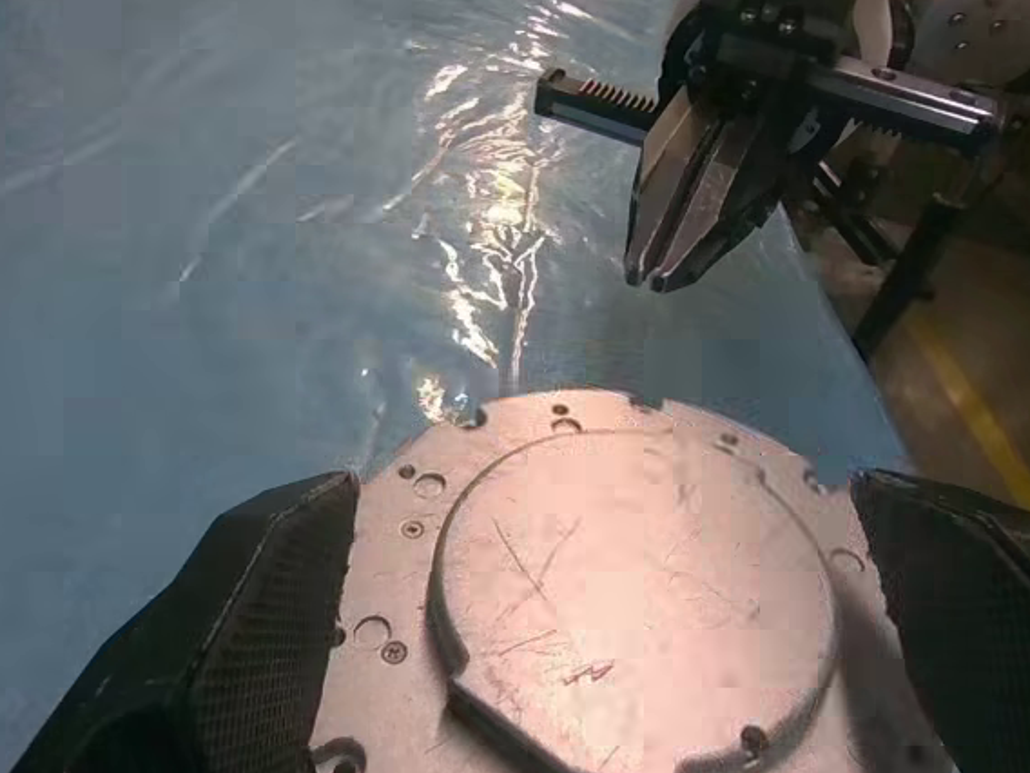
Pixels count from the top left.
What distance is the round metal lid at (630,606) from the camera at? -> About 91 millimetres.
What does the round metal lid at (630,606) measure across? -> About 53 millimetres.
